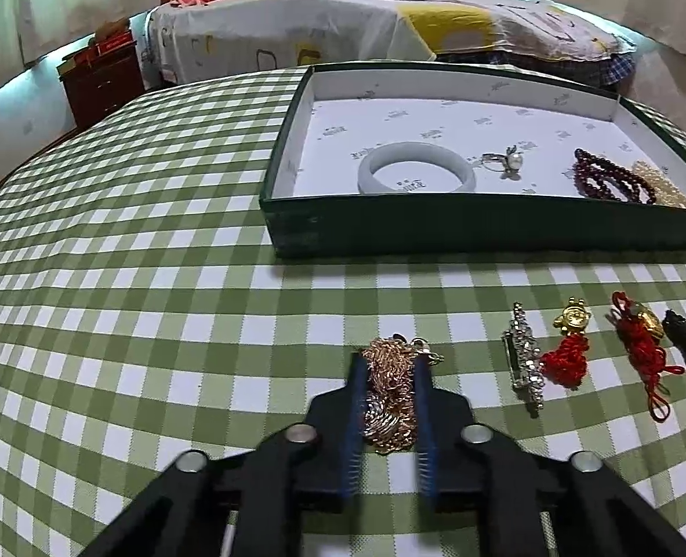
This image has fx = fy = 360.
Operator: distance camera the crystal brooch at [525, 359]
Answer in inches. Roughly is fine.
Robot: 5 in
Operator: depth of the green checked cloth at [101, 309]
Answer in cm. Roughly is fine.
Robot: 16 cm
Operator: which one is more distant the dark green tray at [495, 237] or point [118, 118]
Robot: Point [118, 118]
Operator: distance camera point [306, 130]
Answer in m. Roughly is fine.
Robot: 0.25 m
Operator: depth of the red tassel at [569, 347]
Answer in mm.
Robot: 117 mm
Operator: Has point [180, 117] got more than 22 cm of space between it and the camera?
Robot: Yep
